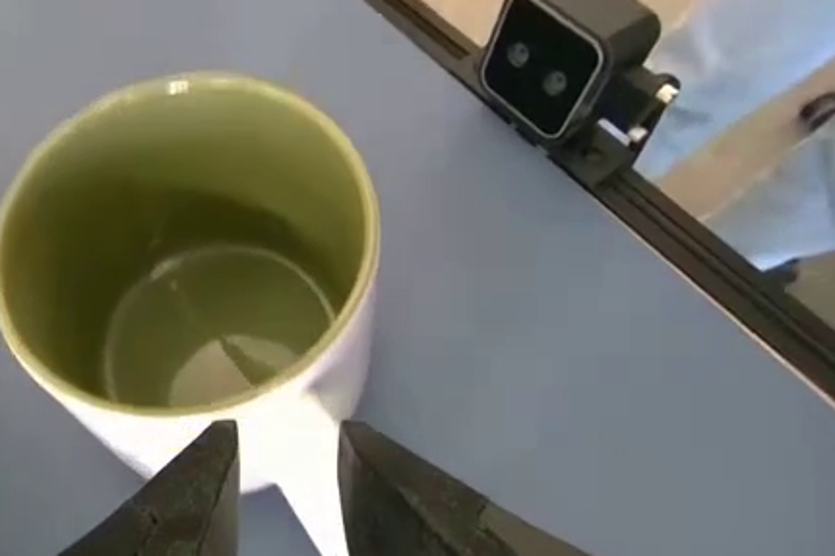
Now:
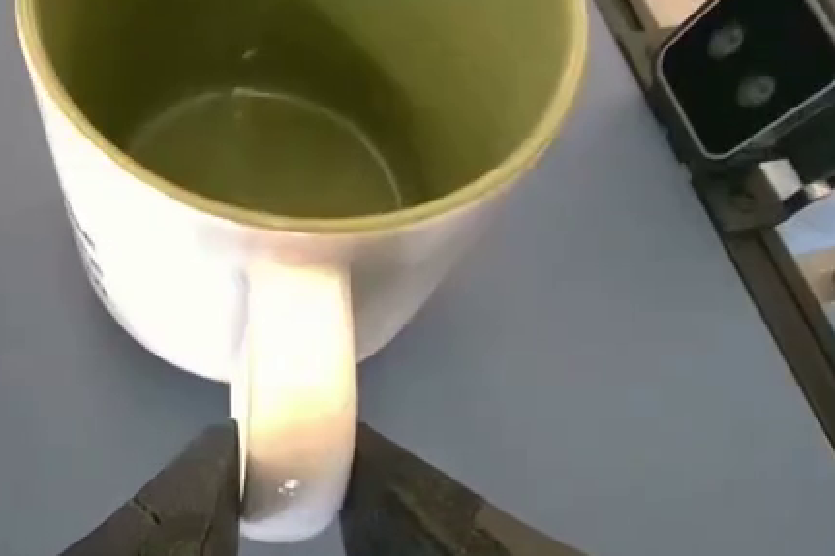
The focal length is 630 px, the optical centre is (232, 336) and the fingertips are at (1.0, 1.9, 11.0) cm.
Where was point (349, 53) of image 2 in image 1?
[225, 202]
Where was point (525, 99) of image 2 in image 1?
[350, 195]
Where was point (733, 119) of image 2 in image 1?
[552, 105]
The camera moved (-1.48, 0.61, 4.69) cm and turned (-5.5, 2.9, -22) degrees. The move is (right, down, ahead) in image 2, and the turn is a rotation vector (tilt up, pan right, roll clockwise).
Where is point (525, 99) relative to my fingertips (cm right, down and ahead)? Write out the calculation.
In image 1: (350, 195)
Lens distortion: small
With the camera's turn undone = (350, 195) rotated by (5.5, -2.9, 22) degrees = (376, 183)
Shift in x = 376 − 525 = -149 px
Pixels from centre = 376 − 232 = 144 px
Depth = (focal length × move right − pixels from centre × move ahead) / shift = (630 × (-1.48) − 144 × 4.69) / (-149) = (-932.4 − 675.36) / (-149) = -1607.76 / (-149) = 10.8 cm
Right of the camera = (x − centre x) × depth / focal length = (525 − 232) × 10.8 / 630 = 5.0 cm
Down from the camera = (y − centre y) × depth / focal length = (99 − 336) × 10.8 / 630 = -4.1 cm
Offset = (right, down, depth) − fingertips = (5.0, -4.1, 10.8) − (1.0, 1.9, 11.0) = (4.0, -6.0, -0.2) cm
Between the fingers? no
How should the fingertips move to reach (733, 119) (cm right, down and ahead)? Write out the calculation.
In image 1: (552, 105)
Lens distortion: small
With the camera's turn undone = (552, 105) rotated by (5.5, -2.9, 22) degrees = (596, 176)
Shift in x = 596 − 733 = -137 px
Pixels from centre = 596 − 232 = 364 px
Depth = (focal length × move right − pixels from centre × move ahead) / shift = (630 × (-1.48) − 364 × 4.69) / (-137) = (-932.4 − 1707.16) / (-137) = -2639.56 / (-137) = 19.3 cm
Right of the camera ≈ 15.6 cm
Down from the camera ≈ -6.8 cm
Offset = (right, down, depth) − fingertips = (15.6, -6.8, 19.3) − (1.0, 1.9, 11.0) = (14.6, -8.7, 8.3) cm
Between the fingers? no
